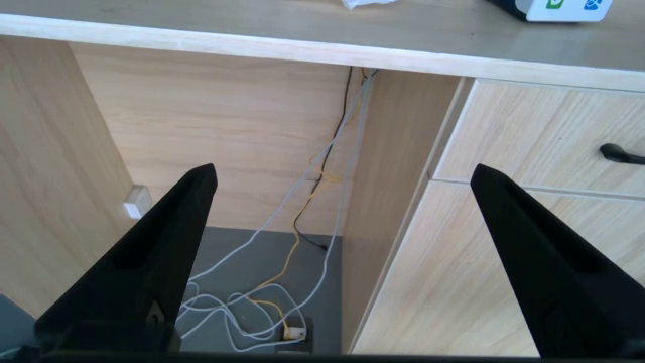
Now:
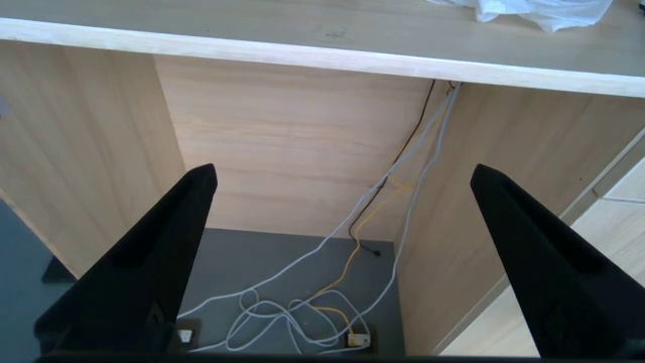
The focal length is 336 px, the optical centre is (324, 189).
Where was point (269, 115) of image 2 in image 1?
[195, 107]
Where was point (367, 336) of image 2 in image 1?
[303, 329]
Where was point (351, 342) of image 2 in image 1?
[286, 335]
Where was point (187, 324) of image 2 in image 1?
hidden
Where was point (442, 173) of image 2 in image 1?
[364, 165]
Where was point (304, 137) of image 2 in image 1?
[234, 129]
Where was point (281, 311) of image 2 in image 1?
[219, 304]
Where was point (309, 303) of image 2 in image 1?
[249, 296]
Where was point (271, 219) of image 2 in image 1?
[217, 213]
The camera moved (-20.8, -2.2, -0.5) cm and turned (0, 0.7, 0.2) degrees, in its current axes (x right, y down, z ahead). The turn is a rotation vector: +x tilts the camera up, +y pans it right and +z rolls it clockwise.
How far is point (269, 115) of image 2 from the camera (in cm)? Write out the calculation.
Same point in image 1: (195, 107)
Lens distortion: small
Corrected for the turn = (195, 107) rotated by (0, -0.7, -0.2) degrees = (190, 107)
Disparity in x = 190 - 269 = -79 px
Pixels from centre = 190 - 324 = -134 px
Depth = (focal length * move right - pixels from centre * move ahead) / disparity = (336 * (-20.8) - (-134) * (-0.5)) / (-79) = (-6988.8 - 67) / (-79) = -7055.8 / (-79) = 89.3 cm
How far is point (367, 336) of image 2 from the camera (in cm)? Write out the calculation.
Same point in image 1: (303, 329)
Lens distortion: small
Corrected for the turn = (303, 329) rotated by (0, -0.7, -0.2) degrees = (299, 329)
Disparity in x = 299 - 367 = -68 px
Pixels from centre = 299 - 324 = -25 px
Depth = (focal length * move right - pixels from centre * move ahead) / disparity = (336 * (-20.8) - (-25) * (-0.5)) / (-68) = (-6988.8 - 12.5) / (-68) = -7001.3 / (-68) = 103.0 cm
